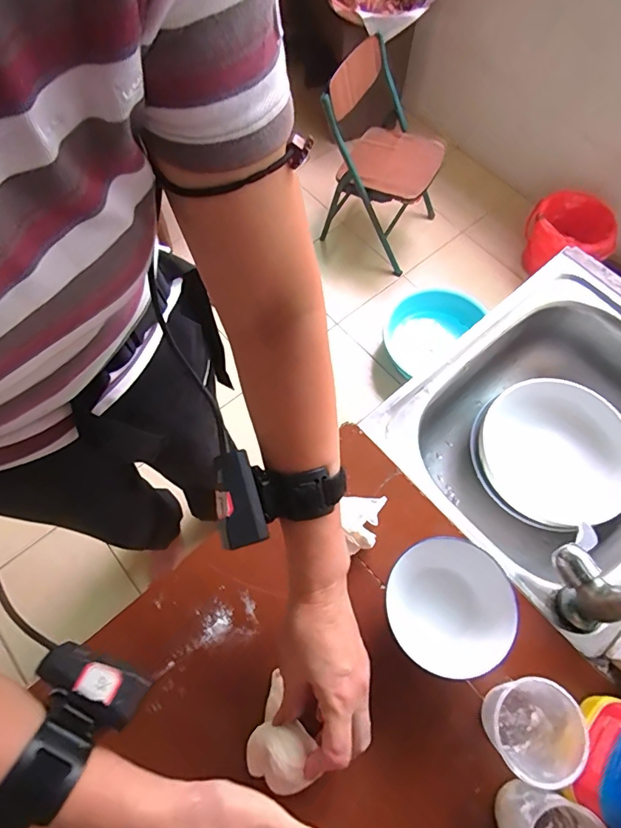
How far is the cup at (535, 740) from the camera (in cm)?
39.0
